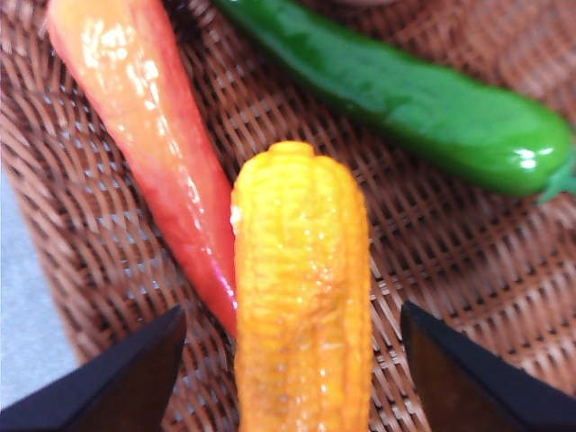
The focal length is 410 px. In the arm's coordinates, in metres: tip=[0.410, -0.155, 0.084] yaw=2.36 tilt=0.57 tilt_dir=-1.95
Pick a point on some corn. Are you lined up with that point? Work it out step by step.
Corn: at (302, 362)
Spot straight below the gripper: (298, 314)
Offset right in the picture: about 0.001 m
Offset up in the picture: about -0.014 m
Picture right, in the arm's axes = (cos(yaw), sin(yaw)) = (cos(2.36), sin(2.36)) = (-0.710, 0.704)
Picture up, in the arm's axes = (-sin(yaw), cos(yaw)) = (-0.704, -0.710)
Move = offset right * picture right + offset up * picture up = 0.001 * (-0.710, 0.704) + (-0.014) * (-0.704, -0.710) = (0.009, 0.011) m
Target = tip + move = (0.410, -0.155) + (0.009, 0.011) = (0.419, -0.144) m
Length of the move = sqrt(0.009^2 + 0.011^2) = 0.014 m
Lined up (within 0.02 m)? 0.014 < 0.02, so yes
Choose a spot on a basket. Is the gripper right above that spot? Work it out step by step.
Basket: at (484, 260)
Spot straight below the gripper: (298, 314)
Offset right in the picture: about 0.062 m
Offset up in the picture: about 0.017 m
Picture right, in the arm's axes = (cos(yaw), sin(yaw)) = (cos(2.36), sin(2.36)) = (-0.710, 0.704)
Picture up, in the arm's axes = (-sin(yaw), cos(yaw)) = (-0.704, -0.710)
Move = offset right * picture right + offset up * picture up = 0.062 * (-0.710, 0.704) + 0.017 * (-0.704, -0.710) = (-0.056, 0.032) m
Target = tip + move = (0.410, -0.155) + (-0.056, 0.032) = (0.354, -0.123) m
Length of the move = sqrt((-0.056)^2 + 0.032^2) = 0.064 m
Lined up (within 0.02 m)? 0.064 >= 0.02, so no
